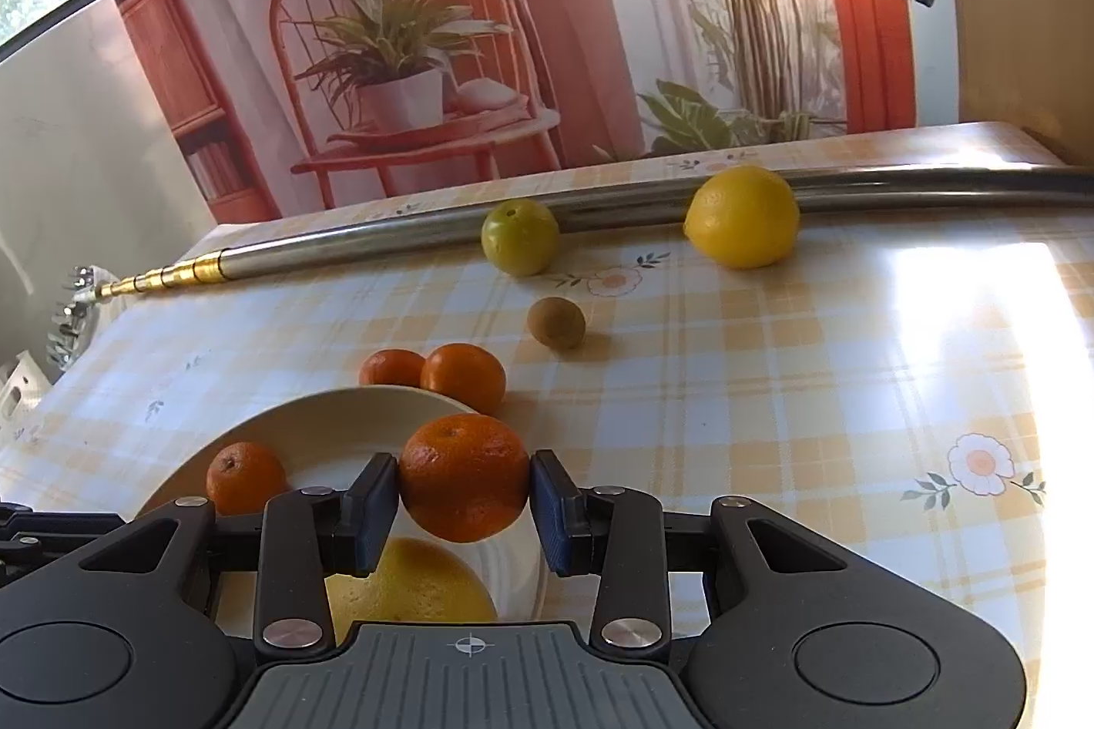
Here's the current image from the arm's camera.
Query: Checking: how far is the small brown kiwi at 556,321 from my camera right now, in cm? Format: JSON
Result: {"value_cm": 27.6}
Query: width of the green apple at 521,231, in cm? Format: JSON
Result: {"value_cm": 4.6}
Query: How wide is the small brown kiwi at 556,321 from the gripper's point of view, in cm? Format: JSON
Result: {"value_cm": 3.0}
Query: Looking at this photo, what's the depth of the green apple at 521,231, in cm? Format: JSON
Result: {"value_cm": 33.1}
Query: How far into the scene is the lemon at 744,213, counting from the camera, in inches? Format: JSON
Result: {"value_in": 10.2}
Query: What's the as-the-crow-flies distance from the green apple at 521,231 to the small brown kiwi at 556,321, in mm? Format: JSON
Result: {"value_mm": 77}
